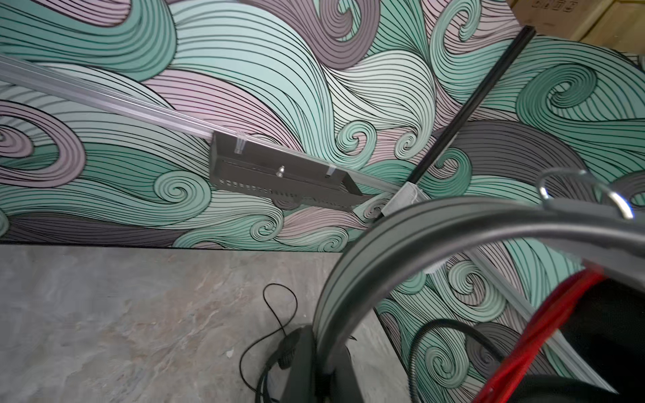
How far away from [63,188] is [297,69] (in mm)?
588

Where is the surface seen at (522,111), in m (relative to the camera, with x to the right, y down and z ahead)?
(0.595, -0.260, 0.655)

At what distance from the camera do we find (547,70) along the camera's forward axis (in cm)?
62.0

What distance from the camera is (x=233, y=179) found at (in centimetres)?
47.0

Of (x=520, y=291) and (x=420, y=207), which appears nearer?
(x=420, y=207)

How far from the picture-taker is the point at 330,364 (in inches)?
2.78

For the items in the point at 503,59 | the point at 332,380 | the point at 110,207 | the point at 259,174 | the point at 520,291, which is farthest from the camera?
the point at 503,59

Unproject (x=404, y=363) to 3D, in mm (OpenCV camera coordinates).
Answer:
(323, 539, 835)

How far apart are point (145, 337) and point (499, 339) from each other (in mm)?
914

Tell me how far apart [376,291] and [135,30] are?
56.3 cm

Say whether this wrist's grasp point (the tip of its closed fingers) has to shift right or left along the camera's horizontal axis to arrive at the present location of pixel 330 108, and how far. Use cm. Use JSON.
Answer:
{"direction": "right", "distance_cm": 3.5}

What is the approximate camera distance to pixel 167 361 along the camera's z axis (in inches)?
19.58

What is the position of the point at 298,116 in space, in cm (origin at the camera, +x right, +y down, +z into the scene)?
(-5.0, -22.4, 59.7)

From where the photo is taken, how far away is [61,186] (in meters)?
0.506

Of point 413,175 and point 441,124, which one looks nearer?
point 441,124

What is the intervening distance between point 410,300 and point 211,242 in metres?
0.752

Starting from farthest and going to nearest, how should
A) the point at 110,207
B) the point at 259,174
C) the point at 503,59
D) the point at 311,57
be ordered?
the point at 503,59 → the point at 110,207 → the point at 311,57 → the point at 259,174

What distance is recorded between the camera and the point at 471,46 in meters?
0.638

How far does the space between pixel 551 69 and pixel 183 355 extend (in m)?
1.160

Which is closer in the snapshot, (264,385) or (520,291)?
(264,385)

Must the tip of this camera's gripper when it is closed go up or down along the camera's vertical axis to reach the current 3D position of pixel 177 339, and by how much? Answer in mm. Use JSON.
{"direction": "down", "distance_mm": 240}

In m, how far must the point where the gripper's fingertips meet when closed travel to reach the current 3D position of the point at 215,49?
0.535

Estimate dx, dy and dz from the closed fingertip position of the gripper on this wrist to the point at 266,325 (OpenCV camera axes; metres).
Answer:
(-0.147, 0.271, 0.564)

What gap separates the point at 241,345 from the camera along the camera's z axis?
23.19 inches

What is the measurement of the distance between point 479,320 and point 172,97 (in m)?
0.977

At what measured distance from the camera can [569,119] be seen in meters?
0.575

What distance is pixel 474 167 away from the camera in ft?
2.438
